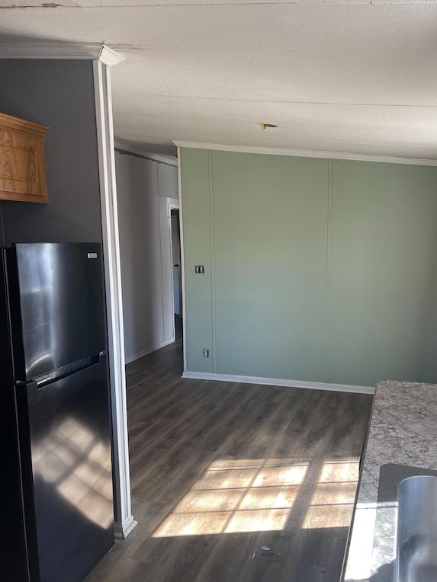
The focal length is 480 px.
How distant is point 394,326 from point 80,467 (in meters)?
3.63

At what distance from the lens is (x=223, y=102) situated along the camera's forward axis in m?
3.01

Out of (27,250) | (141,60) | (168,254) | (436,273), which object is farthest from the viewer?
(168,254)

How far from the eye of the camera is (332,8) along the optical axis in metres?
1.50

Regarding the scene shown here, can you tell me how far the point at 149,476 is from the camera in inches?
131

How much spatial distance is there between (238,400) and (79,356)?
2.89 m

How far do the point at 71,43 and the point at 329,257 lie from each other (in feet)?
11.3

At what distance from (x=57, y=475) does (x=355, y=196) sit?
3.92m

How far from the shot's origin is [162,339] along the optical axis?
7183 mm

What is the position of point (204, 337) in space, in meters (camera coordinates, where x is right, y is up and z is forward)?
(-0.17, -0.54, 5.59)

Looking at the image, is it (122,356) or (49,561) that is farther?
(122,356)

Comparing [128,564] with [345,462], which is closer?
[128,564]

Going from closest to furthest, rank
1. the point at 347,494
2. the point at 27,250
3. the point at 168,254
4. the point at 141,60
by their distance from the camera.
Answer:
the point at 27,250
the point at 141,60
the point at 347,494
the point at 168,254

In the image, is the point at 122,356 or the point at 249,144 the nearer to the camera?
the point at 122,356

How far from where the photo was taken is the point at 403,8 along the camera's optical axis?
1.45 meters

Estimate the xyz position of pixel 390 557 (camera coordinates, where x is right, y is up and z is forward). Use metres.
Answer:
(0.38, -0.58, 1.04)

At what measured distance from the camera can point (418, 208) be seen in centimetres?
475

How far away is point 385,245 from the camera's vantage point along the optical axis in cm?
487

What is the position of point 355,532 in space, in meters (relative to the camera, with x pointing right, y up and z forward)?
(0.33, -0.58, 1.15)

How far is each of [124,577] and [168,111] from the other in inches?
117

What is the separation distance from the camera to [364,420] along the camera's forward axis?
14.2ft

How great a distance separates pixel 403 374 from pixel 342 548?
2738mm

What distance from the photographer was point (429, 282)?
4.77 m
